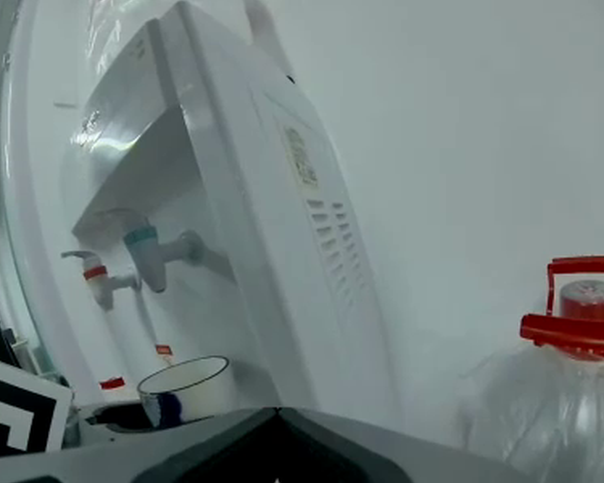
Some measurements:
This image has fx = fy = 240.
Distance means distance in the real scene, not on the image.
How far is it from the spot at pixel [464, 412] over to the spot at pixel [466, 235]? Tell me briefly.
~30.8 cm
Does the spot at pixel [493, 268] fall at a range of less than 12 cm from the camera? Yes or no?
No.
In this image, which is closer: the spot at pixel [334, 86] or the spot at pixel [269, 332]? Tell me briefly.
The spot at pixel [269, 332], I think.
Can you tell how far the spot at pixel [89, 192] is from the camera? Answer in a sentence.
I'd estimate 19.9 cm.
